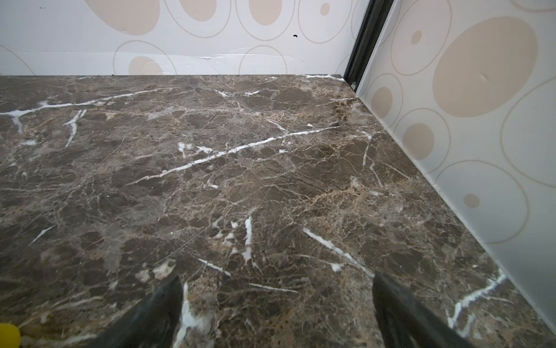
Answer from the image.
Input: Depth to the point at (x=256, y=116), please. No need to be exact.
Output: Roughly 12 in from the viewpoint.
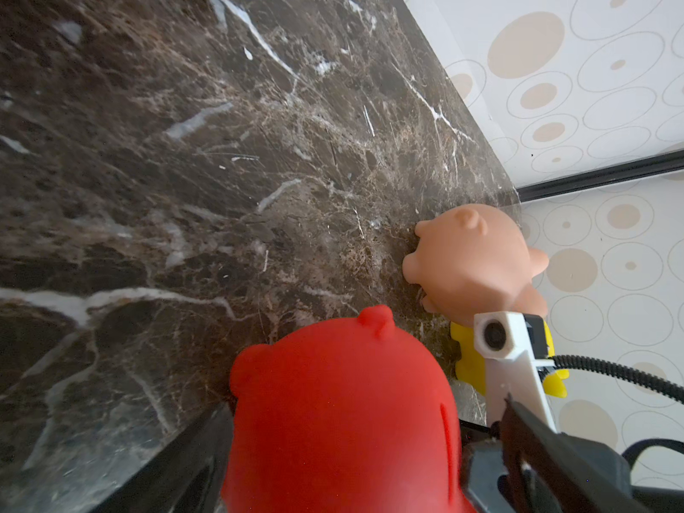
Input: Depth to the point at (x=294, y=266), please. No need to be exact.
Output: Roughly 7 in from the viewpoint.
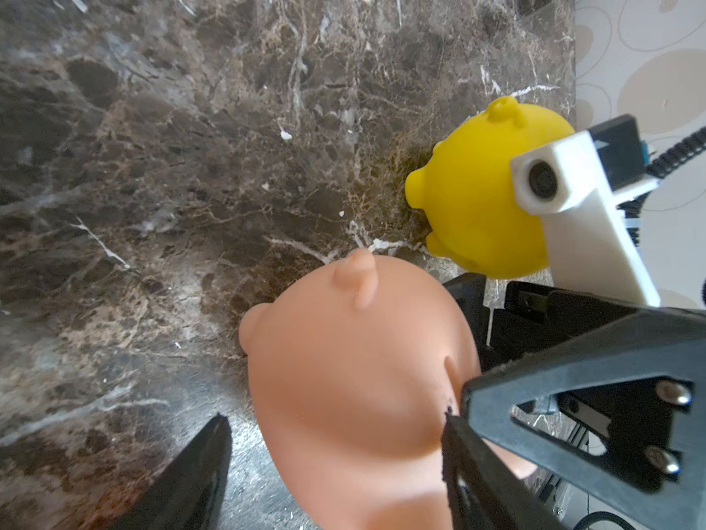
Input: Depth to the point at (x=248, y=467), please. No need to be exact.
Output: Roughly 6 in from the viewpoint.
